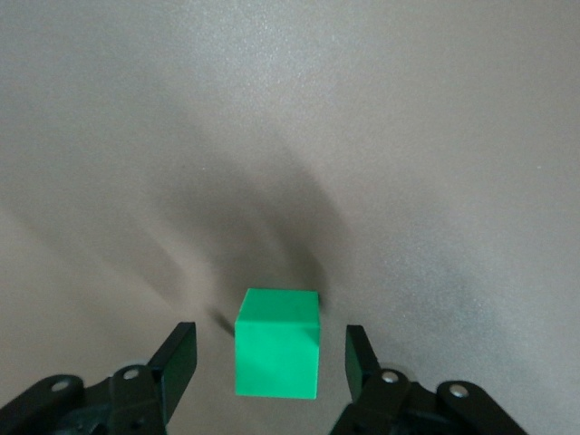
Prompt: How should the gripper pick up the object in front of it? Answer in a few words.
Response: Squeeze gently on opposite sides.

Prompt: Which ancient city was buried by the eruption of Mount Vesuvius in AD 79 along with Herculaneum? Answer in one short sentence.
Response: Pompeii was buried along with Herculaneum.

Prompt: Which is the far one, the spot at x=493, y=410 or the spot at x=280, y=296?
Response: The spot at x=280, y=296.

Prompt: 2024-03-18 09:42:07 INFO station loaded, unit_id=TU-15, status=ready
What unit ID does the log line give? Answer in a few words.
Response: TU-15

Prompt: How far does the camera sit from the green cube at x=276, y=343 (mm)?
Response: 133 millimetres.

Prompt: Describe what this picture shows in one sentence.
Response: A bright green cube sits on a plain greyish surface between the two black fingers of a gripper, with soft shadows around it.

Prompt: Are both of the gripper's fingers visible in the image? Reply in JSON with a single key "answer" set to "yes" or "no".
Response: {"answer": "yes"}

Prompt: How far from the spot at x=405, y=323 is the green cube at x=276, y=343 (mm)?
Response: 68 millimetres.

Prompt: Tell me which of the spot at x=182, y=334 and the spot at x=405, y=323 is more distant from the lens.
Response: The spot at x=405, y=323.

